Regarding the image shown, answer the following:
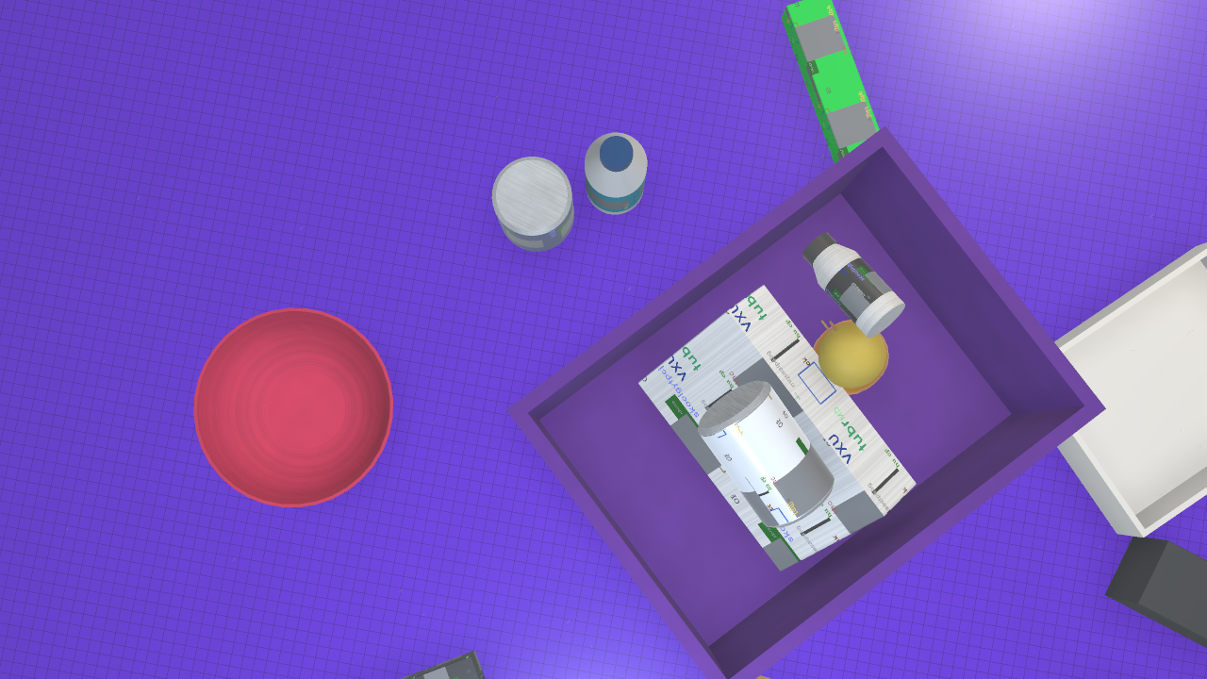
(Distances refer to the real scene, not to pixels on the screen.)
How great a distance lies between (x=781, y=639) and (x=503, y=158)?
556 mm

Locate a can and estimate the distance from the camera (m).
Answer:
(766, 455), 1.216 m

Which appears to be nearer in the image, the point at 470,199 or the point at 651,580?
the point at 651,580

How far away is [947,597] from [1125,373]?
282 mm

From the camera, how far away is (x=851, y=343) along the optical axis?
4.122ft

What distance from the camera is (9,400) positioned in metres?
1.427

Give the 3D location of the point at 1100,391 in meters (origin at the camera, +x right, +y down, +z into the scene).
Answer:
(0.490, 0.052, 1.425)

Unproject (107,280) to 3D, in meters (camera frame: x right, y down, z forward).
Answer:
(-0.493, -0.058, 1.437)

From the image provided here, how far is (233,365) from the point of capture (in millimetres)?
1398

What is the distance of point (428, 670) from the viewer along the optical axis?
1.376 m

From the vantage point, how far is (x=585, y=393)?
1425mm

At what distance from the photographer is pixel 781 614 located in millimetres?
1294

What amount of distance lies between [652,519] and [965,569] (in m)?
0.309

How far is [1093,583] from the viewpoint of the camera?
141.3 cm

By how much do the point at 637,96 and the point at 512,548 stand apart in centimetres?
46.6

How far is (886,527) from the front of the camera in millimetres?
1326

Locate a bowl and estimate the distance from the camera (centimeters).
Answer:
[293,407], 142.3 centimeters

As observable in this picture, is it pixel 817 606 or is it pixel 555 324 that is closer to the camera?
pixel 817 606

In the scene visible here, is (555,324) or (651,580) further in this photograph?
(555,324)
